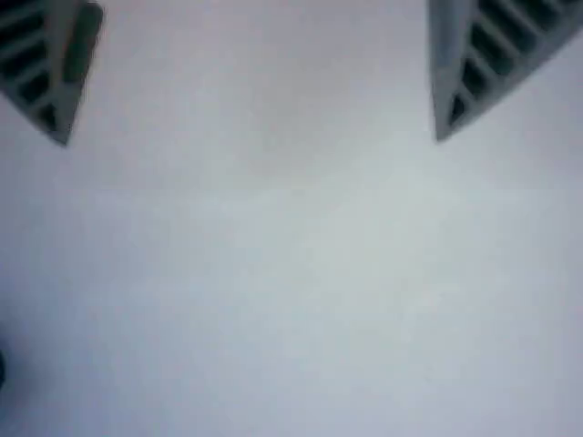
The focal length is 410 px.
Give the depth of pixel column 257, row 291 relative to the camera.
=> roughly 0.164 m
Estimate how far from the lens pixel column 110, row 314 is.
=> roughly 0.164 m
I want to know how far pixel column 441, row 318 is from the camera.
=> roughly 0.156 m
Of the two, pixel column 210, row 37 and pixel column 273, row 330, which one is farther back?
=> pixel column 210, row 37
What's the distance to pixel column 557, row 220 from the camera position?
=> roughly 0.167 m
